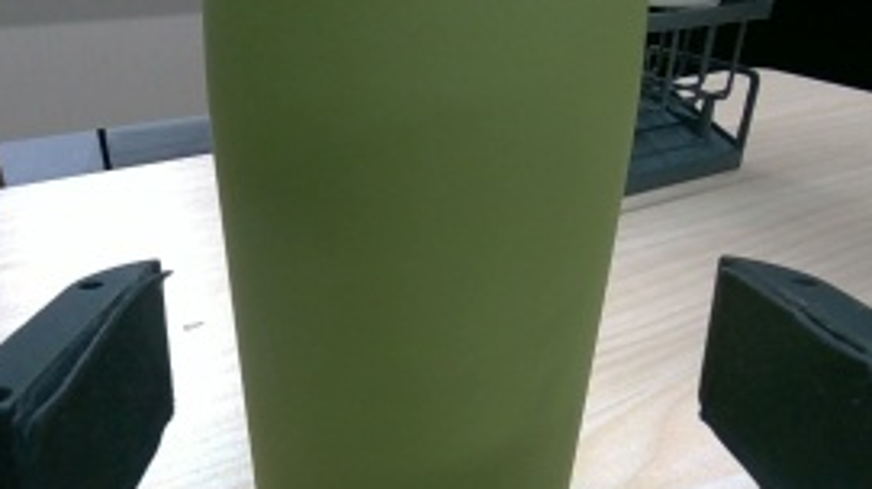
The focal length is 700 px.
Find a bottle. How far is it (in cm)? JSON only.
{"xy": [426, 246], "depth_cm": 9.7}
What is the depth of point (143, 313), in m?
0.091
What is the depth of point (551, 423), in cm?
12.0
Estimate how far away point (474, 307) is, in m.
0.102
